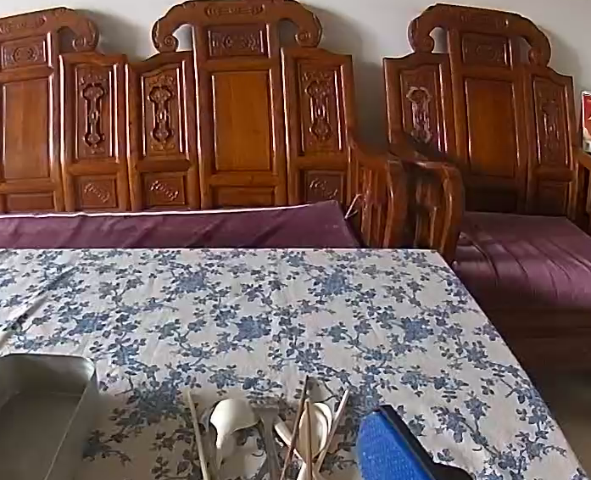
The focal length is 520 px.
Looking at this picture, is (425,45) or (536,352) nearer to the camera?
(536,352)

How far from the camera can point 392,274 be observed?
0.892 m

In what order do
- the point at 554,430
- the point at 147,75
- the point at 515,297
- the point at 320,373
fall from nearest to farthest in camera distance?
1. the point at 554,430
2. the point at 320,373
3. the point at 515,297
4. the point at 147,75

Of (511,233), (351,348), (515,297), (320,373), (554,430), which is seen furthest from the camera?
(511,233)

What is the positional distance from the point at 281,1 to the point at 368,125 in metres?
0.471

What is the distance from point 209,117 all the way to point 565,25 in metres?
1.315

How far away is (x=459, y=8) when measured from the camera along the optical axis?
1526 mm

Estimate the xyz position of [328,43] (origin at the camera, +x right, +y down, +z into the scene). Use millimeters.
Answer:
(131, -614, 1581)

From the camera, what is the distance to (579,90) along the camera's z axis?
163.0 centimetres

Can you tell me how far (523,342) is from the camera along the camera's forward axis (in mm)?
1095

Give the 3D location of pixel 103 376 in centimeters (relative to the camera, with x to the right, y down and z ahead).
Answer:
(-22.3, 16.3, 57.5)

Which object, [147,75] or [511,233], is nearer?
[511,233]

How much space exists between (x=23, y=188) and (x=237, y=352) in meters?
1.246

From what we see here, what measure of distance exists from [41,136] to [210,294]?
1080 mm

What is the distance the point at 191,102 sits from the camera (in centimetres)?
154.3

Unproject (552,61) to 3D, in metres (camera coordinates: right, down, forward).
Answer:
(0.944, -0.612, 1.613)

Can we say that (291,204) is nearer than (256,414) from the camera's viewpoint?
No

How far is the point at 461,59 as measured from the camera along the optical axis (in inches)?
61.46

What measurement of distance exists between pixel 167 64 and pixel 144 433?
129.9 centimetres

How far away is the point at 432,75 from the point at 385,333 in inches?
44.25

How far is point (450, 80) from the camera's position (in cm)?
156.9

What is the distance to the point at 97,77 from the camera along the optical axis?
151.3 centimetres

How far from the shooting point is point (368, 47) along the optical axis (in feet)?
5.217
